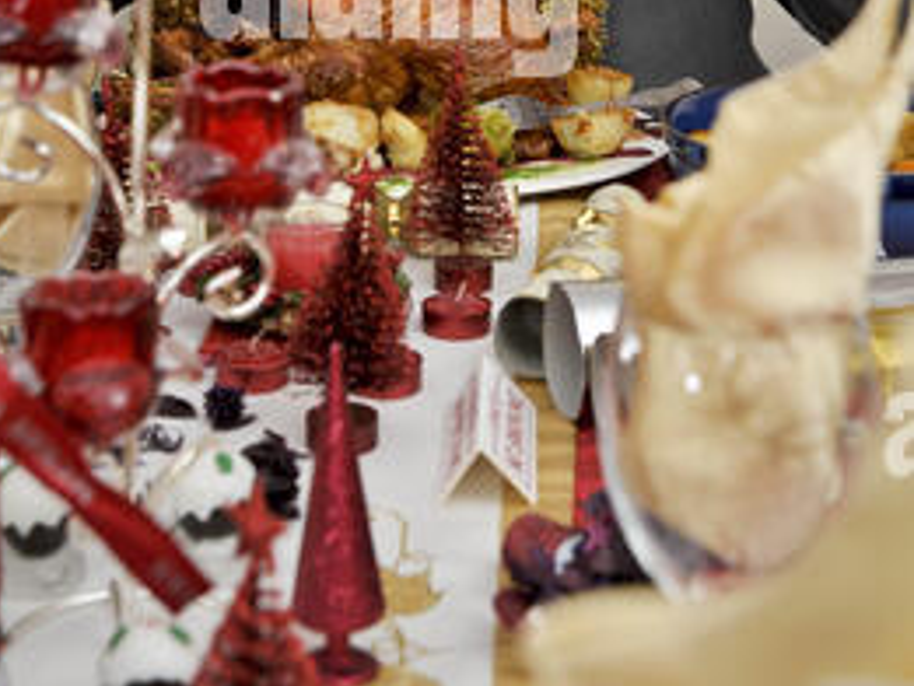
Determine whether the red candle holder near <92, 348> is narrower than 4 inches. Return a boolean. True
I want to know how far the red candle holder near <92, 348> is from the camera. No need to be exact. Close to 41 inches.
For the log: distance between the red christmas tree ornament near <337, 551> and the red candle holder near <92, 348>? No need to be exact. approx 6 inches
